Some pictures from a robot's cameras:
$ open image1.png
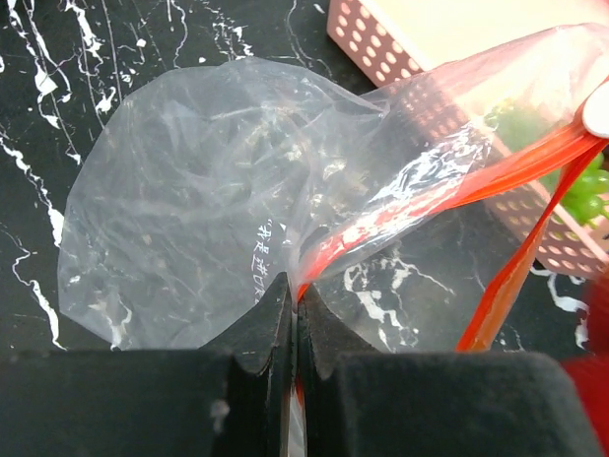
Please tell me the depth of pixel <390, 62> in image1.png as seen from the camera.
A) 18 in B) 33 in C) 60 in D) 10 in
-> D) 10 in
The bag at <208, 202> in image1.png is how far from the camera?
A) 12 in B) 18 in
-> A) 12 in
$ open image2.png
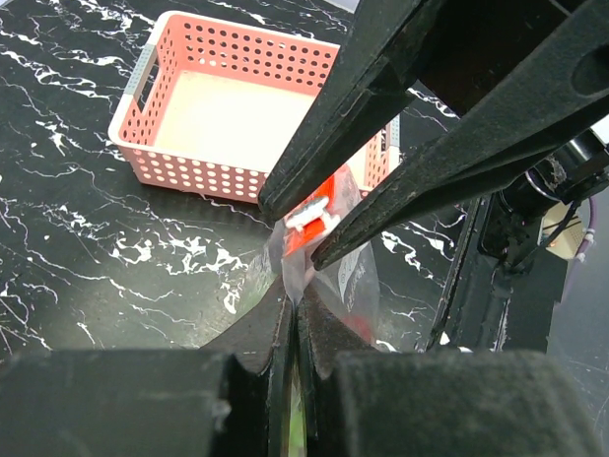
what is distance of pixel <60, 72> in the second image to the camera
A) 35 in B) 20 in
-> B) 20 in
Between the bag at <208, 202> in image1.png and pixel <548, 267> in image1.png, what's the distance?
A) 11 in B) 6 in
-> A) 11 in
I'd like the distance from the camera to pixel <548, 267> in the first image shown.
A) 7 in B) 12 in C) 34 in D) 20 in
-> B) 12 in
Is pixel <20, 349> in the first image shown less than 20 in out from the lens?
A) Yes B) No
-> A) Yes
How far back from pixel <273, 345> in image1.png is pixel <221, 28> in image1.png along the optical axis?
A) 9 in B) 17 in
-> A) 9 in
